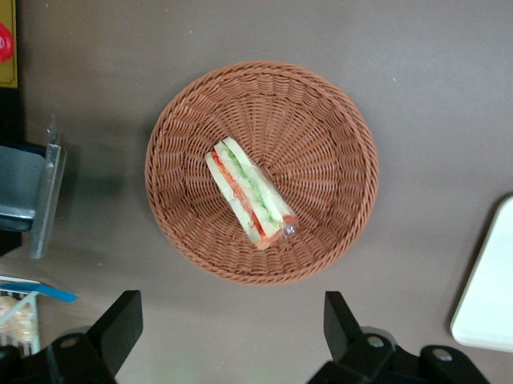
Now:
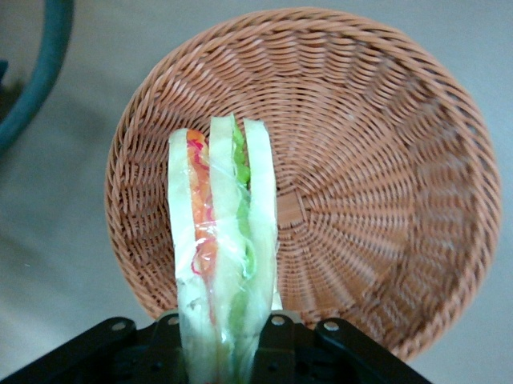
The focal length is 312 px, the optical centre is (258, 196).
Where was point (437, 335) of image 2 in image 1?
[362, 224]
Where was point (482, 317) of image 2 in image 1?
[395, 209]
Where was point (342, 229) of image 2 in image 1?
[297, 180]
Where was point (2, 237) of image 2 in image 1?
[77, 250]
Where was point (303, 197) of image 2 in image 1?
[268, 168]
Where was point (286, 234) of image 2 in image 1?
hidden
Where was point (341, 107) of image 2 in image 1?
[276, 108]
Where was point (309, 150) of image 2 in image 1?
[264, 138]
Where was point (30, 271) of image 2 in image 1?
[102, 267]
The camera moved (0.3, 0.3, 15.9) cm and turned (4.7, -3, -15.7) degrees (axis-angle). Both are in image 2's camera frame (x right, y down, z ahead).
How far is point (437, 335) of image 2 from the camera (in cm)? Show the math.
In image 1: (362, 224)
Lens distortion: small
With the camera's turn undone = (362, 224) rotated by (-4.7, 3, 15.7) degrees = (366, 281)
Parallax in x = 366 − 437 = -71 px
Pixels from centre = 366 − 258 = 108 px
Depth = (focal length × move right − pixels from centre × move ahead) ÷ parallax = (312 × 0.3 − 108 × 15.9) ÷ (-71) = (93.6 − 1717.2) ÷ (-71) = -1623.6 ÷ (-71) = 22.9 cm
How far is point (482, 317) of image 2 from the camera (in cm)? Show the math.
In image 1: (395, 209)
Lens distortion: small
With the camera's turn undone = (395, 209) rotated by (-4.7, 3, 15.7) degrees = (404, 275)
Parallax in x = 404 − 482 = -78 px
Pixels from centre = 404 − 258 = 146 px
Depth = (focal length × move right − pixels from centre × move ahead) ÷ parallax = (312 × 0.3 − 146 × 15.9) ÷ (-78) = (93.6 − 2321.4) ÷ (-78) = -2227.8 ÷ (-78) = 28.6 cm
